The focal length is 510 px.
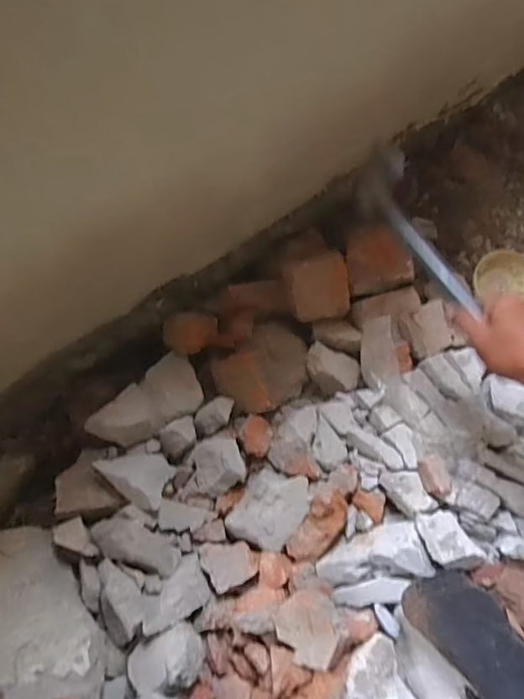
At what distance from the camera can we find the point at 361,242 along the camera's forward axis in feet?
2.362

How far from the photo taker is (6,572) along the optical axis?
584 millimetres

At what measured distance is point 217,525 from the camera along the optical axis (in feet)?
2.167

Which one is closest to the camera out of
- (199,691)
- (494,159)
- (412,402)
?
(199,691)

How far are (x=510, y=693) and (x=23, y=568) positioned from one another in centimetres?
51.9

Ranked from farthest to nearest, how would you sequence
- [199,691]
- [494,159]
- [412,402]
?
[494,159] > [412,402] > [199,691]

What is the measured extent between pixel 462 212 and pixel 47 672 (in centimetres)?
80.0

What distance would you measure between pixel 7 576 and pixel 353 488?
41.5 centimetres

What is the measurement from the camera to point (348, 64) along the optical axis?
750mm

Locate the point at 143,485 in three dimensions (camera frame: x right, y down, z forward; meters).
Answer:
(-0.146, 0.166, 0.630)

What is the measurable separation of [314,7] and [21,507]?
0.805 metres

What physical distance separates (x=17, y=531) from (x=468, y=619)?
517 mm

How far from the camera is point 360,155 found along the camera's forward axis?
0.750 meters

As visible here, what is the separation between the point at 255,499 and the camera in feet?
2.092

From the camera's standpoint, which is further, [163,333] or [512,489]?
[163,333]

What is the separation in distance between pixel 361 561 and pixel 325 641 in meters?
0.099

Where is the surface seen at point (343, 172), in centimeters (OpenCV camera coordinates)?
(11.9, -26.0, 75.6)

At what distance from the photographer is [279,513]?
0.640 m

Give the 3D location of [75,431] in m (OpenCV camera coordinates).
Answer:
(-0.254, 0.111, 0.698)

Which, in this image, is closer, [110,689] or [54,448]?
[110,689]

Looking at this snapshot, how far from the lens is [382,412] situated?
671 mm

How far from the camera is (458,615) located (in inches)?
21.38

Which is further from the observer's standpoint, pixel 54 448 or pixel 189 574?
pixel 54 448
